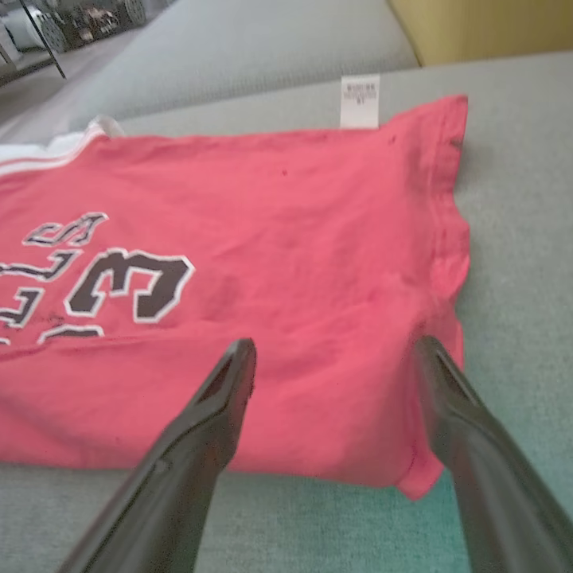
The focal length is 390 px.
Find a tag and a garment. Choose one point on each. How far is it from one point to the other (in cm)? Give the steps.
Tag: pixel (361, 86), depth ~ 25.8 cm
Garment: pixel (138, 249), depth ~ 23.0 cm
Difference across the image ~ 17.5 cm
Depth difference = 25.8 - 23.0 = 2.8 cm
Distance = sqrt(difference across the image**2 + depth difference**2) = sqrt(17.5**2 + 2.8**2) = 17.7 cm
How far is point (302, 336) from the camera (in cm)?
17.3
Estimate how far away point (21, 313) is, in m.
0.219
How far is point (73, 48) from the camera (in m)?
2.602
